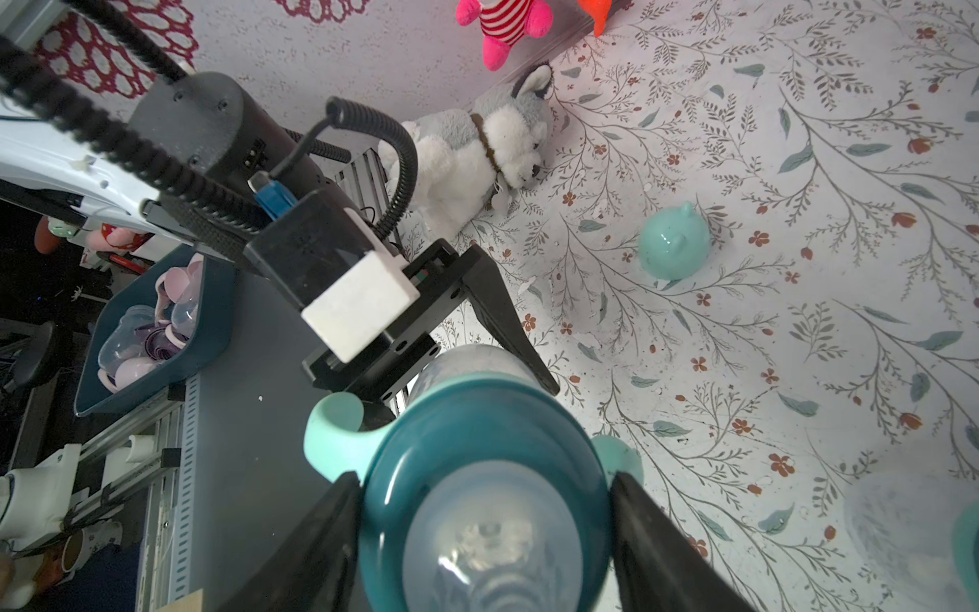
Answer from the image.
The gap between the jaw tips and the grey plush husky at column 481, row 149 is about 40.3 cm.
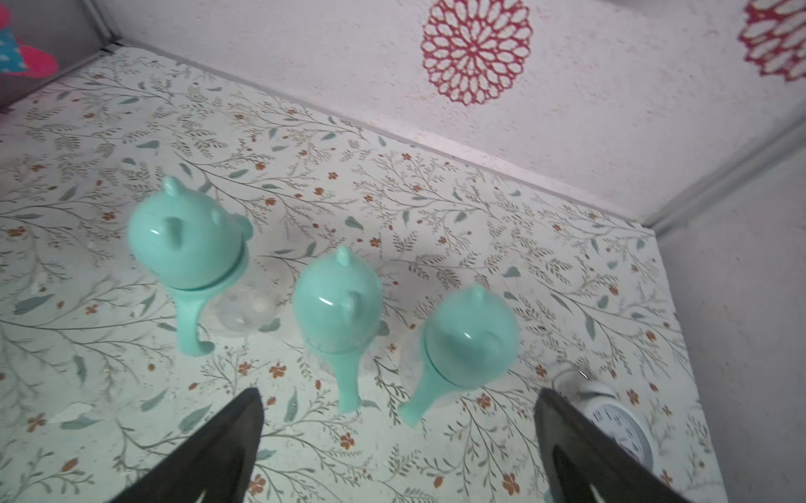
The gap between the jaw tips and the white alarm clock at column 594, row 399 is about 33.5 cm.
